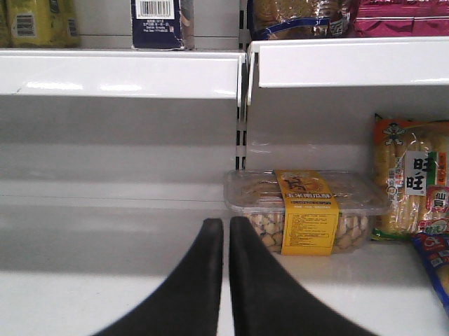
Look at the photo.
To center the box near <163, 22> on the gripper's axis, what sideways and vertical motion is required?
left: 1.9 inches, then up: 2.9 inches

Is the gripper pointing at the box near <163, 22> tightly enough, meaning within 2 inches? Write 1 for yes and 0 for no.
0

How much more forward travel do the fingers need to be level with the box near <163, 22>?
8.3 inches

